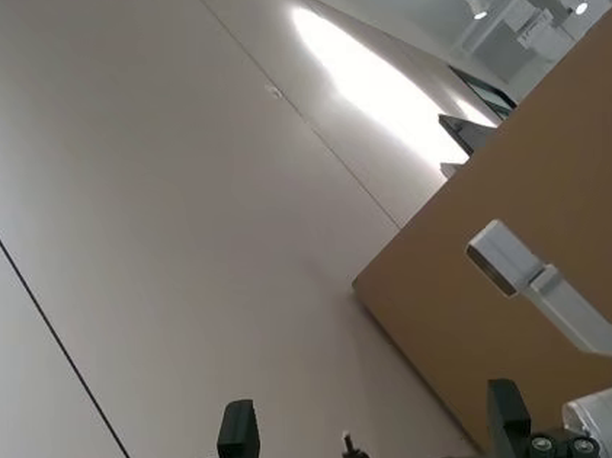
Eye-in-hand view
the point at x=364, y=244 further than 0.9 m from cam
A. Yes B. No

A. Yes

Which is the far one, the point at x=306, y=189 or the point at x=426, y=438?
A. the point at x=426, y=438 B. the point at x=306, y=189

B. the point at x=306, y=189

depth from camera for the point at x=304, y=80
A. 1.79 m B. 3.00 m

A. 1.79 m

